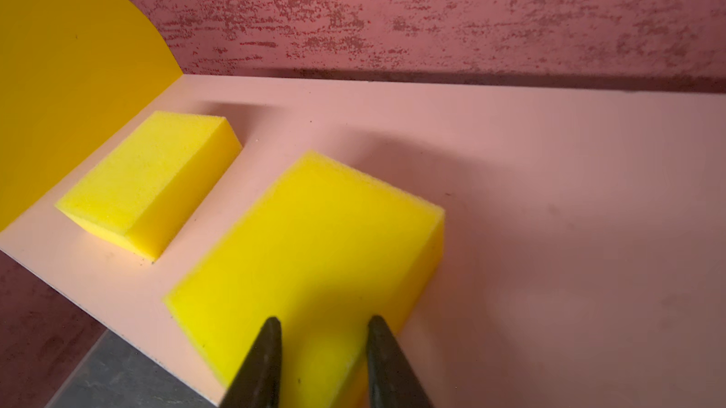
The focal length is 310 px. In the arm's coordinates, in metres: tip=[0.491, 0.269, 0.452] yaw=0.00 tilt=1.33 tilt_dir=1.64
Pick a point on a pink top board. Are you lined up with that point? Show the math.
Pink top board: at (586, 326)
Where the gripper would land if it went straight down: (315, 336)
Error right in the image ≈ 0.087 m
Error up in the image ≈ 0.006 m
Image right, in the arm's axes = (cos(yaw), sin(yaw)) = (cos(0.00), sin(0.00)) = (1.000, 0.000)
Image up, in the arm's axes = (-sin(yaw), cos(yaw)) = (0.000, 1.000)
Move = error right × image right + error up × image up = 0.087 × (1.000, 0.000) + 0.006 × (0.000, 1.000) = (0.087, 0.006) m
Target = tip + move = (0.491, 0.269) + (0.087, 0.006) = (0.578, 0.275) m
Distance to move = √(0.087² + 0.006²) = 0.087 m
Lined up (within 0.02 m)? 0.087 ≥ 0.02, so no
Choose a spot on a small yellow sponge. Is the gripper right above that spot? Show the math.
Small yellow sponge: at (137, 197)
Where the gripper would land if it went straight down: (315, 336)
Error right in the image ≈ -0.100 m
Error up in the image ≈ 0.077 m
Image right, in the arm's axes = (cos(yaw), sin(yaw)) = (cos(0.00), sin(0.00)) = (1.000, 0.000)
Image up, in the arm's axes = (-sin(yaw), cos(yaw)) = (0.000, 1.000)
Move = error right × image right + error up × image up = -0.100 × (1.000, 0.000) + 0.077 × (0.000, 1.000) = (-0.100, 0.077) m
Target = tip + move = (0.491, 0.269) + (-0.100, 0.077) = (0.391, 0.346) m
Distance to move = √((-0.100)² + 0.077²) = 0.126 m
Lined up (within 0.02 m)? 0.126 ≥ 0.02, so no
